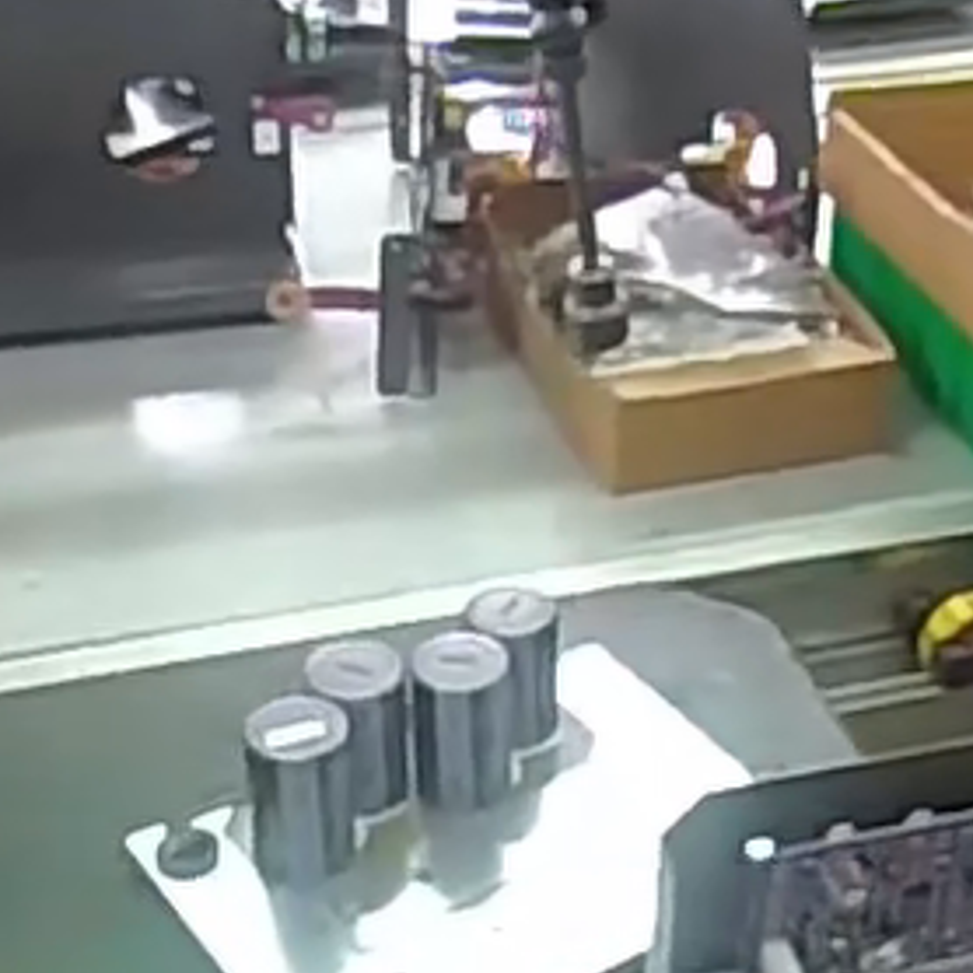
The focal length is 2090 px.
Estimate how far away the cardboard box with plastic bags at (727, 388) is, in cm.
102.0
